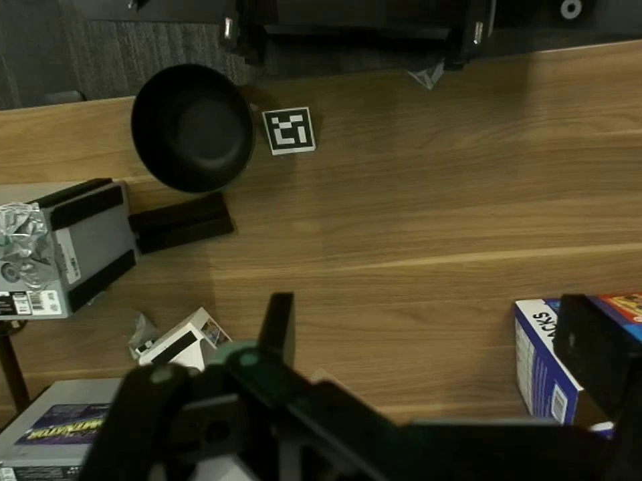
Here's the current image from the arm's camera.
Could you estimate how far point <330, 142> is from the camera in cm? Just the number.
73.4
In this picture, how far from the camera is the blue box located at <550, 374> in cm? Just the number.
64.9
At what distance from the camera does point <87, 131> appear in cm? Just the number.
77.1
The marker block located at <289, 130> closer than 30 cm to the lens?
No
The black pan located at <192, 127> vs point <195, 410>: is the first one nearer the camera?
No
Using depth, how far is the marker block located at <289, 130> from point <330, 142> in cm? Just the number.
6.3
From the camera, how far is point <338, 305> in cm? Just the number.
81.0
Guess how far point <487, 317> is from the lens. (Unit: cm) Just the number.
78.8
